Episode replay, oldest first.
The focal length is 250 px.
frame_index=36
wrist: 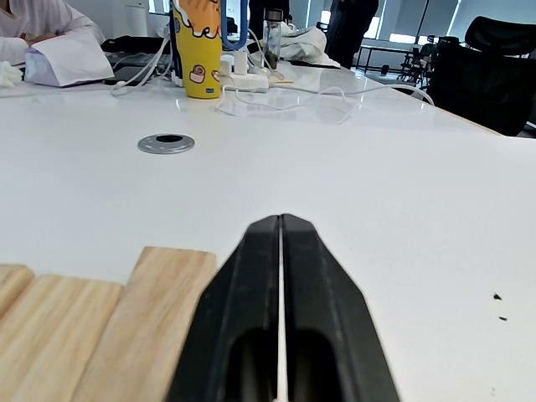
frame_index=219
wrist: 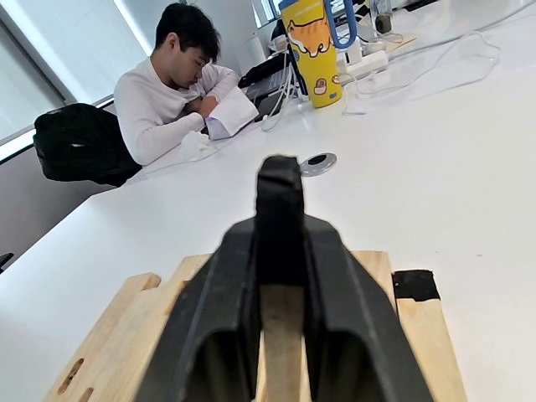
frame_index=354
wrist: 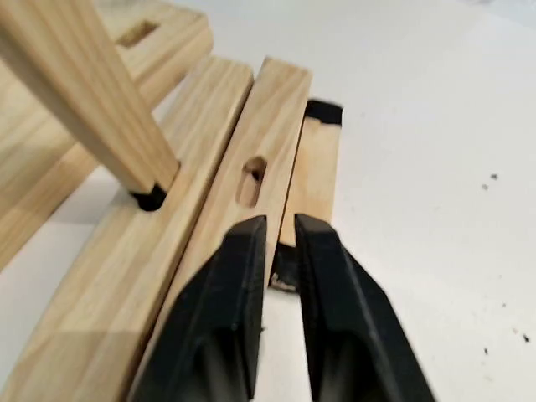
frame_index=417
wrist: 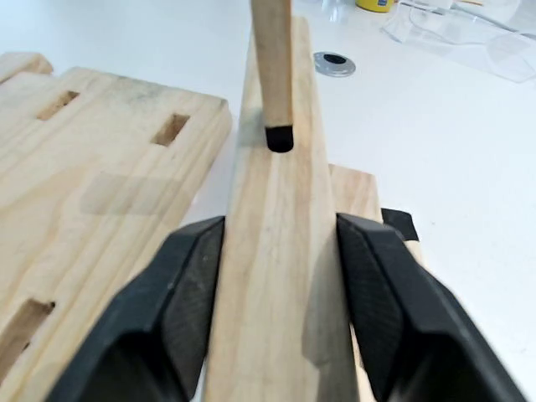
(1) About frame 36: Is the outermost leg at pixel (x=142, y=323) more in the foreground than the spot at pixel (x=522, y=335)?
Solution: Yes
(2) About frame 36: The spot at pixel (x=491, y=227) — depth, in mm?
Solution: About 197 millimeters
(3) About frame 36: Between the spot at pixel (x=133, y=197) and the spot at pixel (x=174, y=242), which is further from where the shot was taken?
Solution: The spot at pixel (x=133, y=197)
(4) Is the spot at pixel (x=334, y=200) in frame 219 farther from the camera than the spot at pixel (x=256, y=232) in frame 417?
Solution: Yes
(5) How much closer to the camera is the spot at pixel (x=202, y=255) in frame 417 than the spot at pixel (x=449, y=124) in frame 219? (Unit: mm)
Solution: 236 millimeters
